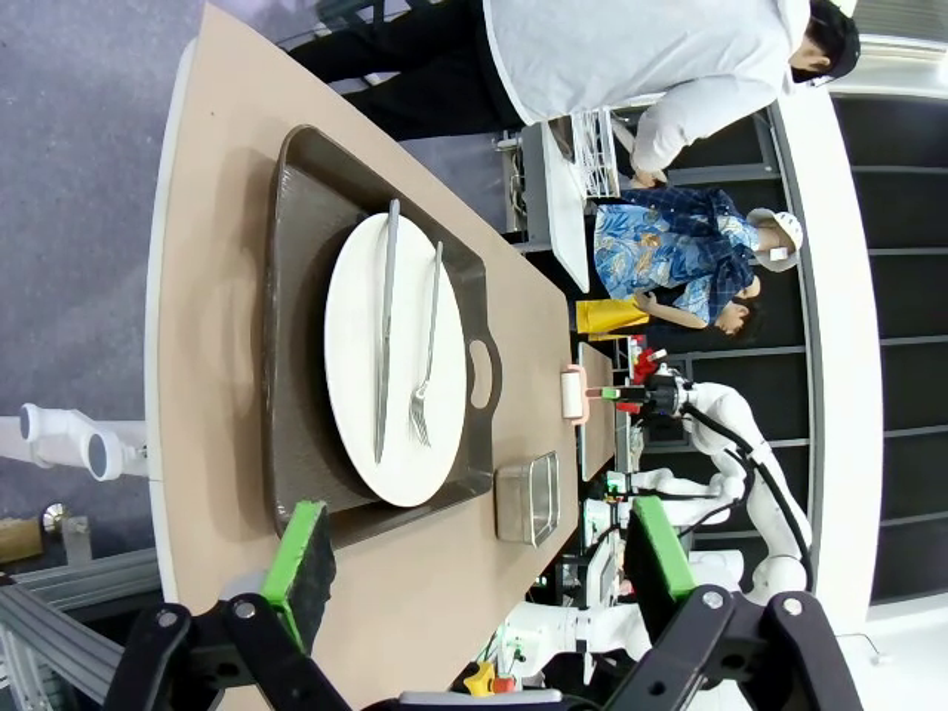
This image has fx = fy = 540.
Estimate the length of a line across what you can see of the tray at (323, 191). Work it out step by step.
True span ≈ 28.6 cm
Opposite edges: (382, 179), (382, 532)
Span in the image = 532 - 179 = 353 px
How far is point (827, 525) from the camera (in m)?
3.699
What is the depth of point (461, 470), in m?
0.600
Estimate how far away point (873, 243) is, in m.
3.679
